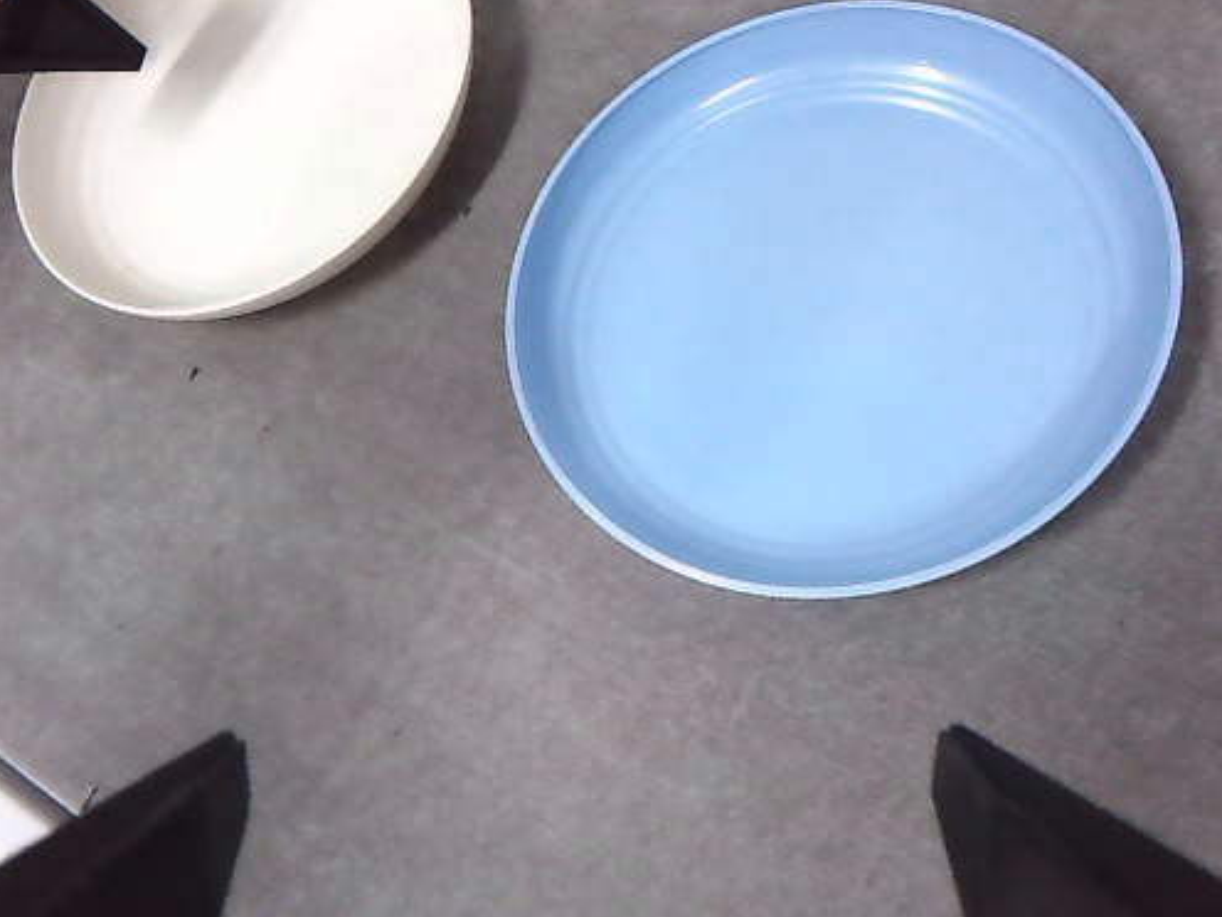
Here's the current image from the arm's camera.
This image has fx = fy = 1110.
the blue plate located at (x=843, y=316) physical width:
19.7 centimeters
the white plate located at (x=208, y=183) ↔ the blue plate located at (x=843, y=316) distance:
25.9 centimeters
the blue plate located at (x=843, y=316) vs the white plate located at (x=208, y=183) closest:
The blue plate
